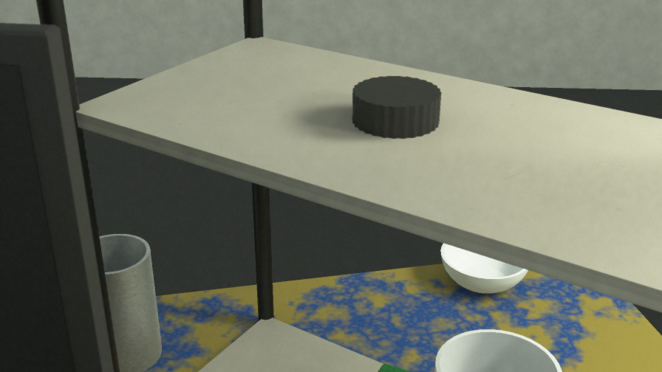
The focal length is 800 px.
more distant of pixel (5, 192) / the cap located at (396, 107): the cap located at (396, 107)
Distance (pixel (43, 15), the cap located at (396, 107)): 21 centimeters
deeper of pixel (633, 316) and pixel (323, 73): pixel (633, 316)
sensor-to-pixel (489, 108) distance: 51 centimeters
